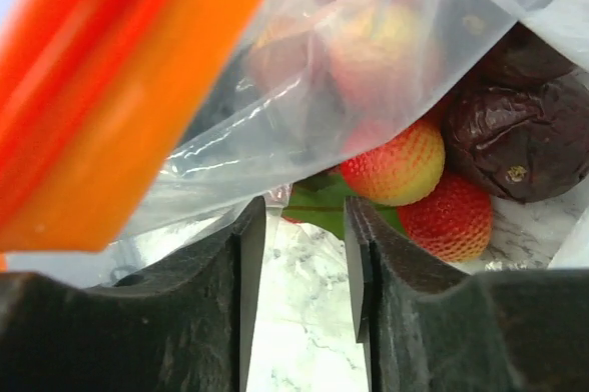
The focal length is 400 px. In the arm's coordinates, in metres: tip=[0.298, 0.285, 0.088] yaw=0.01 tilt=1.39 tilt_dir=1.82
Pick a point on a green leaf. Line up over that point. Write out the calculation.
Green leaf: pixel (315, 206)
Where the gripper would land: (327, 206)
Offset right in the image ≈ -0.005 m
Offset up in the image ≈ 0.001 m
Image right, in the arm's axes = (cos(yaw), sin(yaw)) = (cos(0.01), sin(0.01)) = (1.000, 0.010)
Image up, in the arm's axes = (-sin(yaw), cos(yaw)) = (-0.010, 1.000)
Move = offset right × image right + offset up × image up = -0.005 × (1.000, 0.010) + 0.001 × (-0.010, 1.000) = (-0.005, 0.001) m
New position = tip + move = (0.298, 0.285) + (-0.005, 0.001) = (0.293, 0.286) m
Length of the move = √((-0.005)² + 0.001²) = 0.005 m
Lined up before the move (within 0.02 m)? 0.005 < 0.02, so yes
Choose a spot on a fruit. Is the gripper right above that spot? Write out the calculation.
Fruit: pixel (448, 222)
Where the gripper would land: (327, 206)
Offset right in the image ≈ 0.029 m
Offset up in the image ≈ -0.006 m
Image right, in the arm's axes = (cos(yaw), sin(yaw)) = (cos(0.01), sin(0.01)) = (1.000, 0.010)
Image up, in the arm's axes = (-sin(yaw), cos(yaw)) = (-0.010, 1.000)
Move = offset right × image right + offset up × image up = 0.029 × (1.000, 0.010) + (-0.006) × (-0.010, 1.000) = (0.029, -0.006) m
New position = tip + move = (0.298, 0.285) + (0.029, -0.006) = (0.327, 0.279) m
Length of the move = √(0.029² + (-0.006)²) = 0.030 m
Lined up (within 0.02 m)? 0.030 ≥ 0.02, so no
